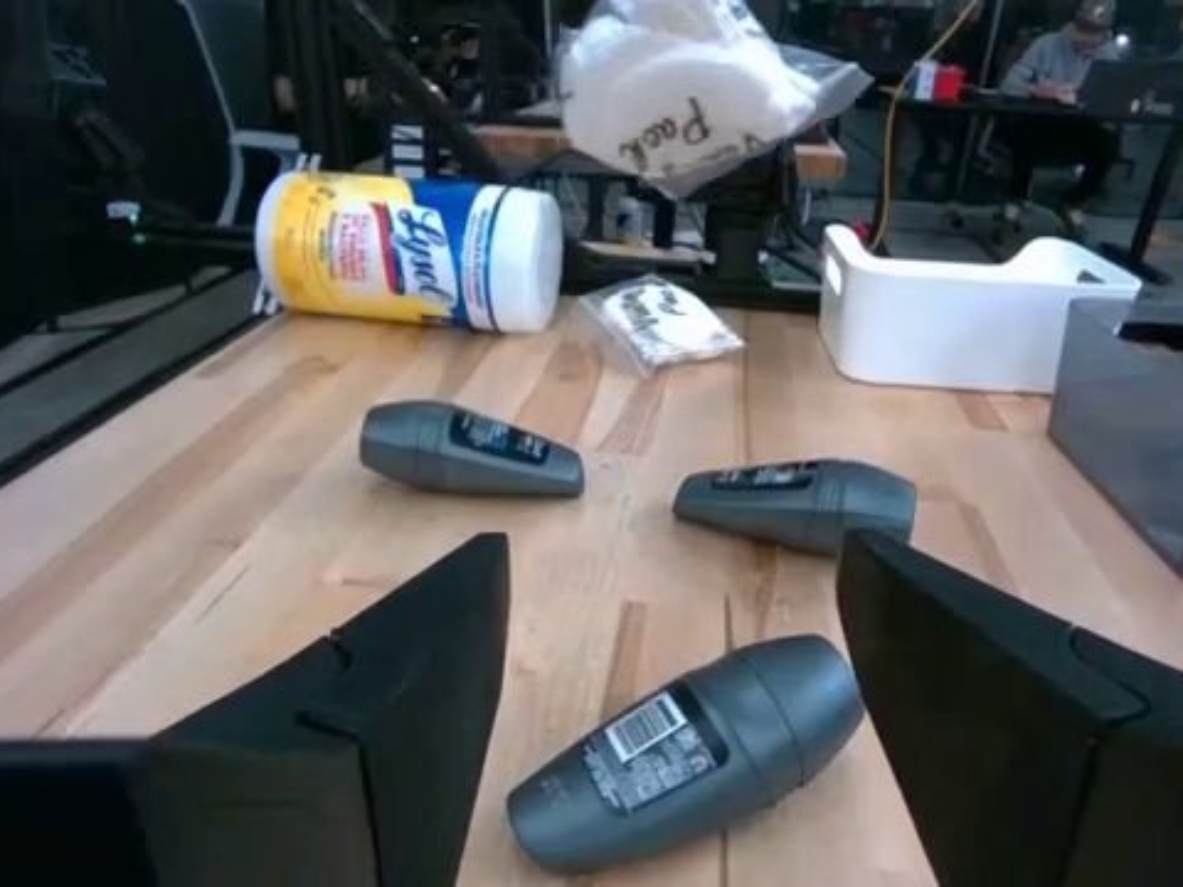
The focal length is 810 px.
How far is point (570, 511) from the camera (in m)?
0.403
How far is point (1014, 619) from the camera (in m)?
0.077
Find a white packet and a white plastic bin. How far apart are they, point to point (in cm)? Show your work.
White packet: pixel (659, 328), depth ≈ 56.5 cm
White plastic bin: pixel (940, 324), depth ≈ 53.2 cm
Gap across the image ≈ 18.5 cm
Depth gap = 56.5 - 53.2 = 3.3 cm
Distance = sqrt(gap across the image^2 + depth gap^2) = sqrt(18.5^2 + 3.3^2) = 18.8 cm
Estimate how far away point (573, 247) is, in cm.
69.5
